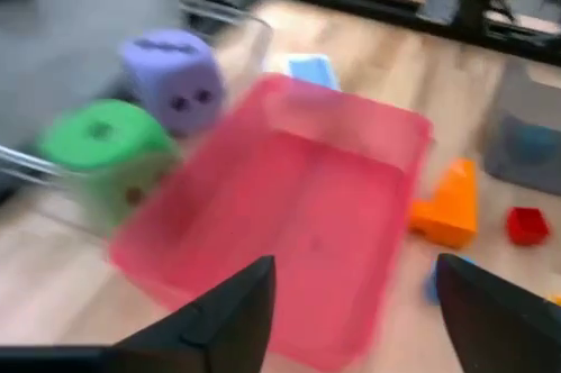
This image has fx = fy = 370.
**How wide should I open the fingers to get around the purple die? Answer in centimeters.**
8.8cm

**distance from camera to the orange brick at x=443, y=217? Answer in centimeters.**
32.8cm

